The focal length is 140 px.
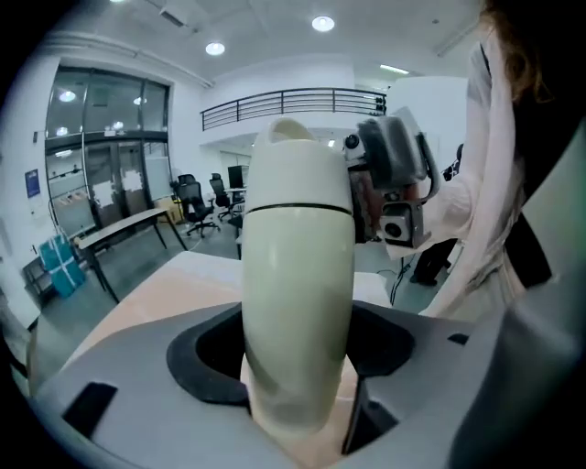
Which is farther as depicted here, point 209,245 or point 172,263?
point 209,245

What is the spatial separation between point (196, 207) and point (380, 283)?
2.683m

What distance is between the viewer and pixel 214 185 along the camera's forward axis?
9.609ft

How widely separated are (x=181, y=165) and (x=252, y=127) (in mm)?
2536

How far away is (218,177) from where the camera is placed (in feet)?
9.993

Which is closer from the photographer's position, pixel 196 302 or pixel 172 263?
pixel 196 302

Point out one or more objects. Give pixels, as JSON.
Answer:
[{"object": "bottle", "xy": [298, 312]}]

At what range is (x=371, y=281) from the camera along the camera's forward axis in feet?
1.141

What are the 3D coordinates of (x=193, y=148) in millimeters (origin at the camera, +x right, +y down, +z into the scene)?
(-3459, -2936, 3712)

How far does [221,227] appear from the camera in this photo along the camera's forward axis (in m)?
2.785

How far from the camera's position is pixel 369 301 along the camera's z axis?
0.286m

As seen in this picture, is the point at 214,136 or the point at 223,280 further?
the point at 214,136

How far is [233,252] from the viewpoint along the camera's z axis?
6.321 ft

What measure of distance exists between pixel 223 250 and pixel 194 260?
170.2cm

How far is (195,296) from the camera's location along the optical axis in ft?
0.946

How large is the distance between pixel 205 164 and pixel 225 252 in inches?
173.32

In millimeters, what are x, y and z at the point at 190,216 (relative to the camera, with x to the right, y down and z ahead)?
(-1812, -302, 2100)

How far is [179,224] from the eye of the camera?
2964mm
